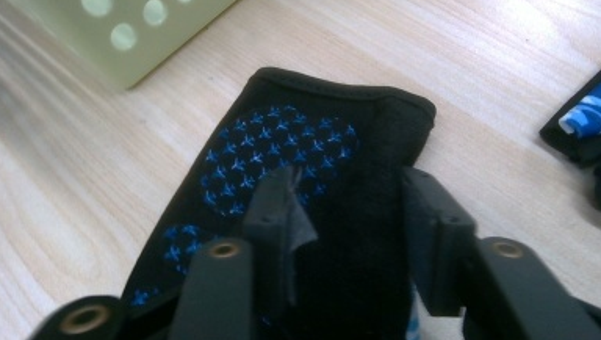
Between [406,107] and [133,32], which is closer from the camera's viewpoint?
[406,107]

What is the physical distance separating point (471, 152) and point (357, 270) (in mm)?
66

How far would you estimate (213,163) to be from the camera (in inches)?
3.93

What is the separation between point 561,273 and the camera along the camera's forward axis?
9.9cm

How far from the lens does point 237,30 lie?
0.151 meters

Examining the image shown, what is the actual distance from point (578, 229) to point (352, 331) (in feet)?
0.269

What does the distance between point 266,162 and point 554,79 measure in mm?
115

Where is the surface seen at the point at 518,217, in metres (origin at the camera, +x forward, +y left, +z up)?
(0.106, -0.070, -0.015)

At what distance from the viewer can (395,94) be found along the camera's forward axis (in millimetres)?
105

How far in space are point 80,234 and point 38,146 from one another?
0.147ft

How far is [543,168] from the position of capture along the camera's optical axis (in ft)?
0.368

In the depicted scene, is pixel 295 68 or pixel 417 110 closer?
pixel 417 110

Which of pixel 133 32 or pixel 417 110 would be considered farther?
pixel 133 32

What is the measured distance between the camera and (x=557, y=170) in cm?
11.1

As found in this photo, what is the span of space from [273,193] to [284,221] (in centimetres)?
1.1

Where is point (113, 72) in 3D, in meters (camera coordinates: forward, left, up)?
(0.131, 0.071, 0.037)

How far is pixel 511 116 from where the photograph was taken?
12.1 centimetres

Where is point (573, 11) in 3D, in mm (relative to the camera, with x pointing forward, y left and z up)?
(138, -115, 66)

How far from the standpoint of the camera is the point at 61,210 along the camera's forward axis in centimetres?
12.4

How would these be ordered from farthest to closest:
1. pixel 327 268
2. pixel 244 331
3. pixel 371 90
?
pixel 371 90, pixel 327 268, pixel 244 331

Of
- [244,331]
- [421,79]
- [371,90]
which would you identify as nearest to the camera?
[244,331]

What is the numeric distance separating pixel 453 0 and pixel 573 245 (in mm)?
109

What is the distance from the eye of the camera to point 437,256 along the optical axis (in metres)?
0.068
